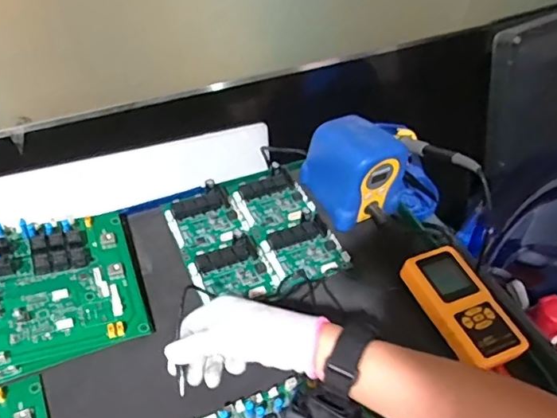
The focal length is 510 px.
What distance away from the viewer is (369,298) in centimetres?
58.4

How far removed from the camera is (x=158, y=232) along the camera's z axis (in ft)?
2.056

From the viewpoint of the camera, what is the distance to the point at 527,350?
544 millimetres

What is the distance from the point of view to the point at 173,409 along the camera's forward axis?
18.53 inches

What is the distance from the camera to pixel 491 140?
1093mm

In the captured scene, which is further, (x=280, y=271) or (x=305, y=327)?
(x=280, y=271)

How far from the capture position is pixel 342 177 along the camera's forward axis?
61.0 cm

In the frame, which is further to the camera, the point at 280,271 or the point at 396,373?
the point at 280,271

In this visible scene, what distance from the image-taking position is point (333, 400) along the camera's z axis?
378 millimetres

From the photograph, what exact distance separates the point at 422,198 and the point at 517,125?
0.394 m

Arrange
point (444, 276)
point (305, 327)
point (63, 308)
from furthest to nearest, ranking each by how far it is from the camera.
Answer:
point (444, 276)
point (63, 308)
point (305, 327)

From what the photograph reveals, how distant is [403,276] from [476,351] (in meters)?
0.111

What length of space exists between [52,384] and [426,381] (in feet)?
1.167

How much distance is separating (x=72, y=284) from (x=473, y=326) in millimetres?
431

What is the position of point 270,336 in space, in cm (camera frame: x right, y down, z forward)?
(-0.7, 10.7, 41.4)

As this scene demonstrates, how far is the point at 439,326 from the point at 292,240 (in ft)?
0.637

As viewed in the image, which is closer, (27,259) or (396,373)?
(396,373)

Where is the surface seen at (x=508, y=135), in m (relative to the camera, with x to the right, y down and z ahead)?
(0.438, -0.134, 1.043)

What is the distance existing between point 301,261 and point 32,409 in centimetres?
33.4

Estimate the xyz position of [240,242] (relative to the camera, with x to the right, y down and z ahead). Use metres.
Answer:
(-0.047, 0.043, 0.616)

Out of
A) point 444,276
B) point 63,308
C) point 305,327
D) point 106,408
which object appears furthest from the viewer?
point 444,276

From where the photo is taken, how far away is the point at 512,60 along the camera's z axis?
3.205 feet

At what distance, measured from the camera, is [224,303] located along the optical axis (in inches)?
17.11
